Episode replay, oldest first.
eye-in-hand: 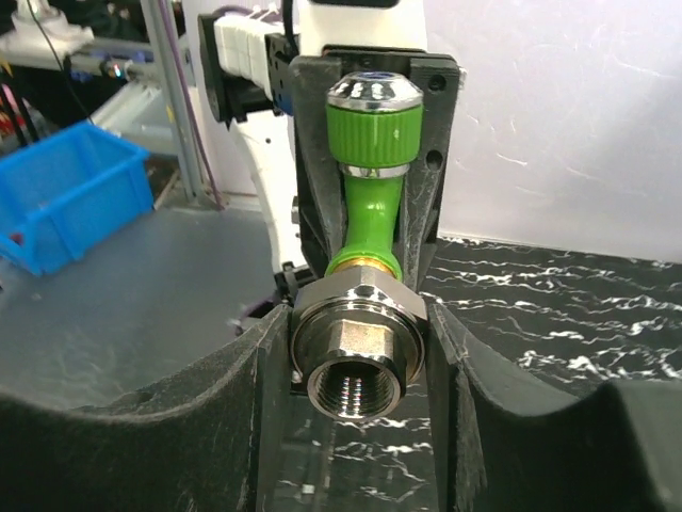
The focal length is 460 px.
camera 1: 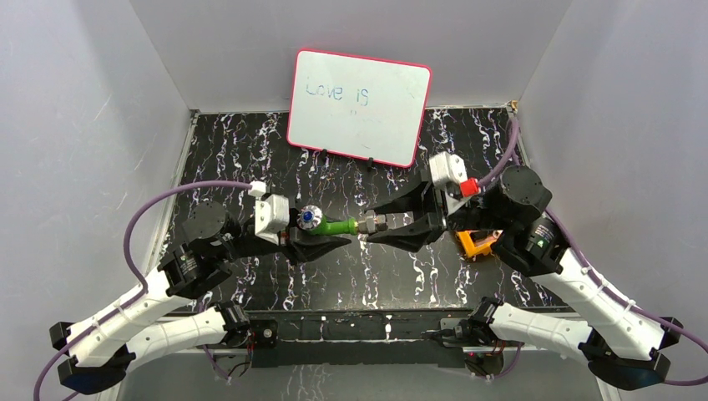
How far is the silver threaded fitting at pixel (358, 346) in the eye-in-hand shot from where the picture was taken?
About 11.8 cm
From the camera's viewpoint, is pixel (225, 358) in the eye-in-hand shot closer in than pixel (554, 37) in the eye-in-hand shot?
Yes
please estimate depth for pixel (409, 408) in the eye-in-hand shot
About 59.5 cm
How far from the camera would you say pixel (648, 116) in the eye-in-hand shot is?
About 69.0 cm
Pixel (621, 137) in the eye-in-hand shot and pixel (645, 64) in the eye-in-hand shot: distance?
About 11.8 cm
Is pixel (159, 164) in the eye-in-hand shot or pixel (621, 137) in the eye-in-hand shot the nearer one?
Pixel (621, 137) in the eye-in-hand shot
